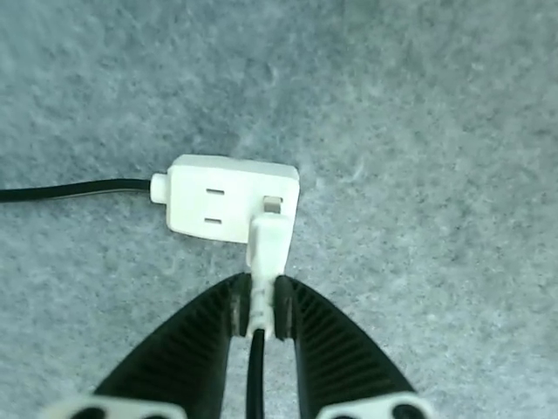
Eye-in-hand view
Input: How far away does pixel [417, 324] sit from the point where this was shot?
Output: That's 161 mm.
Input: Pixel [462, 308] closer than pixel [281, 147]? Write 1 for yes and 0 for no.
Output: 0
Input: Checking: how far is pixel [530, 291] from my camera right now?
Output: That's 151 mm.
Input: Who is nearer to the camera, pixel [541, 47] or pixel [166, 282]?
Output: It looks like pixel [541, 47] is nearer.
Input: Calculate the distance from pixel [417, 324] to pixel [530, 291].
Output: Somewhere around 44 mm.
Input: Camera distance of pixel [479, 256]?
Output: Depth: 145 mm.
